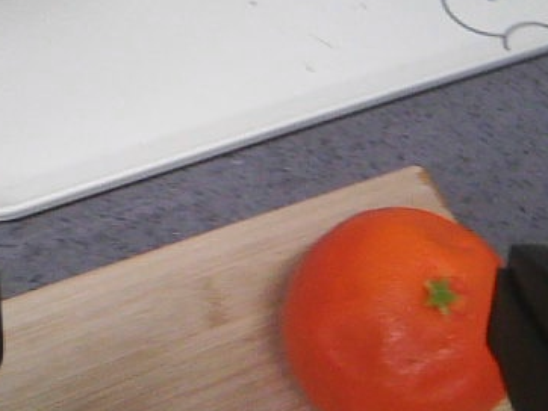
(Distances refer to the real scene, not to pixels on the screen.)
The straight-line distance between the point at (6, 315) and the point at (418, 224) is 0.140m.
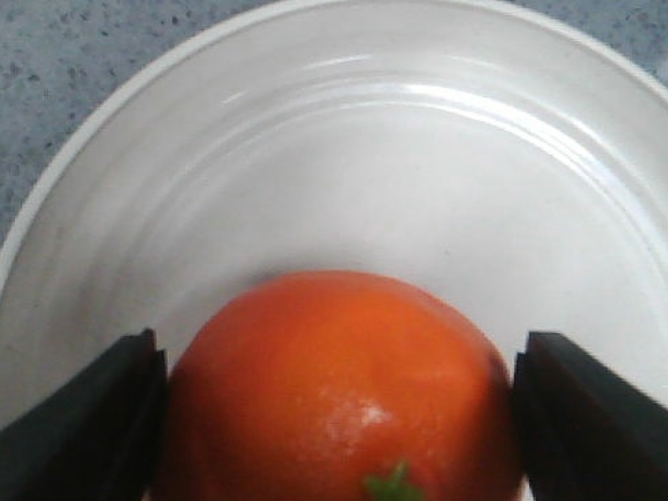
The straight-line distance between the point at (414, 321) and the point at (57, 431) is 0.055m.
